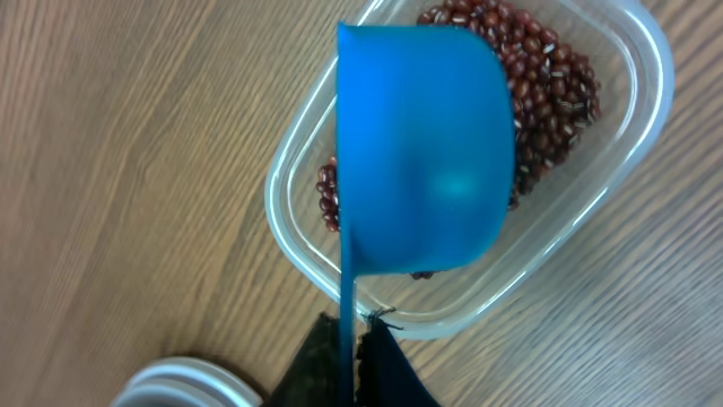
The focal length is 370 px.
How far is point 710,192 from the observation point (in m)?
0.185

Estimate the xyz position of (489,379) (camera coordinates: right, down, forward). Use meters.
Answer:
(0.085, 0.115, 0.236)

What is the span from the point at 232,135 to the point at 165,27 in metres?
0.086

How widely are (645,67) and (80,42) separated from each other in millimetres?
343

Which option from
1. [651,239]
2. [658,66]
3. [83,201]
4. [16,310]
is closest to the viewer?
[658,66]

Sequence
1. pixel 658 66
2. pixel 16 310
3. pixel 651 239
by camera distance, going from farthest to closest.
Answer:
pixel 16 310 > pixel 651 239 > pixel 658 66

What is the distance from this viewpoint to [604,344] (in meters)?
0.213

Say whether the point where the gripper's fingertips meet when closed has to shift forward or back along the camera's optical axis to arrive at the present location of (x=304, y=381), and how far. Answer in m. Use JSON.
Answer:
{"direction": "back", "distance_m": 0.034}

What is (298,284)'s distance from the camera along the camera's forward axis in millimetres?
259

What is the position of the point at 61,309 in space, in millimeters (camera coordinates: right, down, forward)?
(-269, 97, 329)

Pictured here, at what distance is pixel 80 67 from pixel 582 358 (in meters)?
0.398

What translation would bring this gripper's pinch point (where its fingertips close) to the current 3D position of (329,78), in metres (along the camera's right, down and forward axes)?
(-0.012, -0.087, 0.059)

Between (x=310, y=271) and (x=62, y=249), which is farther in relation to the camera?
(x=62, y=249)

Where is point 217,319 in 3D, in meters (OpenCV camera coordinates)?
(-0.110, 0.091, 0.284)

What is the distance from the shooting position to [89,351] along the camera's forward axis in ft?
1.082

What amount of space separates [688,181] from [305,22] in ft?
0.747

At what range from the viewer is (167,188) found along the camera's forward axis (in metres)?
0.272

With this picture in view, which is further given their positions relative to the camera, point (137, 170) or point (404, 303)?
point (137, 170)

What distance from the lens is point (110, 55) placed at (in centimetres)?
26.3

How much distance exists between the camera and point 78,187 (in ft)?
0.968

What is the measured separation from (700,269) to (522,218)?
0.093 m

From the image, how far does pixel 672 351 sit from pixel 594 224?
0.084 meters

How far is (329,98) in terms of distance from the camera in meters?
0.159

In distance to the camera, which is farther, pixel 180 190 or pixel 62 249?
pixel 62 249

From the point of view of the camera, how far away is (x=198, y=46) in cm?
24.3

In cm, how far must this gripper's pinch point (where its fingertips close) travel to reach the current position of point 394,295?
15.0

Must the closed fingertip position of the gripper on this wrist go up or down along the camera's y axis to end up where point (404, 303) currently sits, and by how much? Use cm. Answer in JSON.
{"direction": "down", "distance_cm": 3.2}
